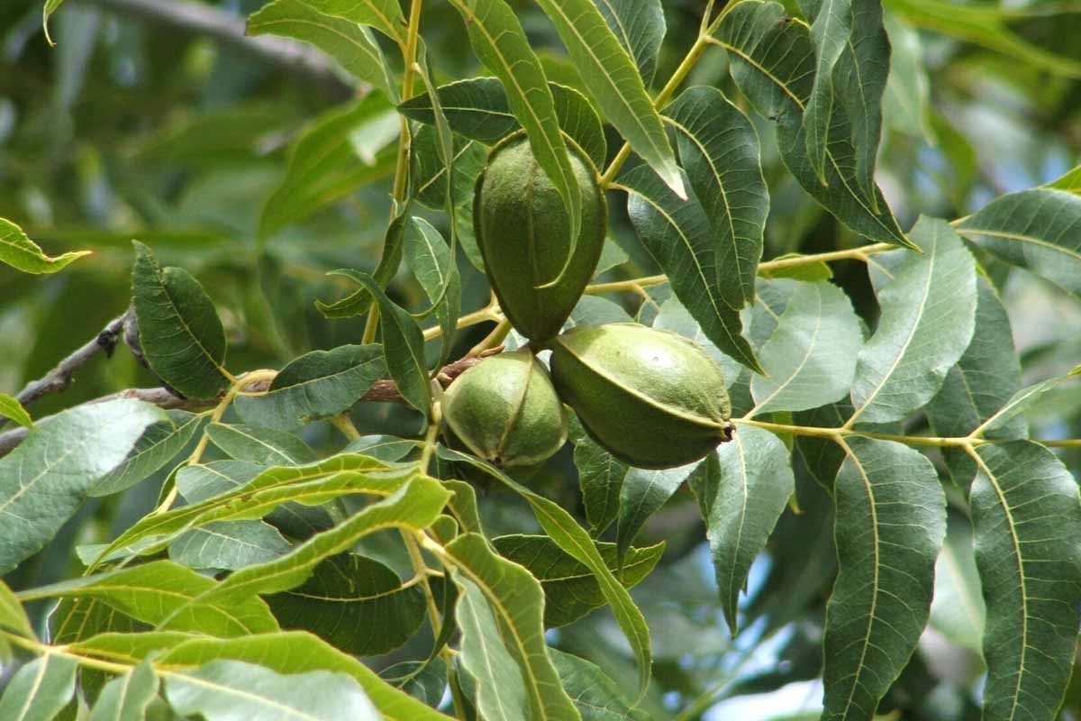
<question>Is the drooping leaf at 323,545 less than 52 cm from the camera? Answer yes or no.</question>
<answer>Yes.</answer>
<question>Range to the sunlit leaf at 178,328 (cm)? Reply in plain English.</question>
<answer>Looks like 48.8 cm.</answer>
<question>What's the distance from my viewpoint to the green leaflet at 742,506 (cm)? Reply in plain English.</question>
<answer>48.2 cm, roughly.</answer>
